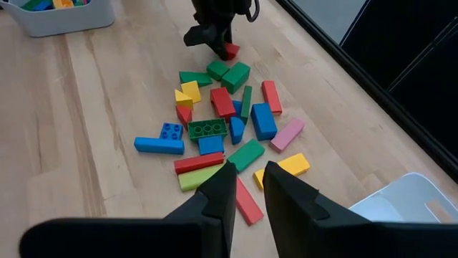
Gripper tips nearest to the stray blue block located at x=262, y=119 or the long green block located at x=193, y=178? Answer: long green block
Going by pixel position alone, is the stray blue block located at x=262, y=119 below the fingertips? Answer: no
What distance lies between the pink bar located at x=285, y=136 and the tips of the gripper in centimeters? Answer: 30.5
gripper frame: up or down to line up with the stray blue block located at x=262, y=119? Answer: down
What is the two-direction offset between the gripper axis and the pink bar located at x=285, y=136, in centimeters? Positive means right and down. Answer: [8.4, 9.6]
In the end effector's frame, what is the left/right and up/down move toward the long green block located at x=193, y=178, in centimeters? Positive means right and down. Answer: [-6.6, 13.5]
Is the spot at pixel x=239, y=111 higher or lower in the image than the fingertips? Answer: higher
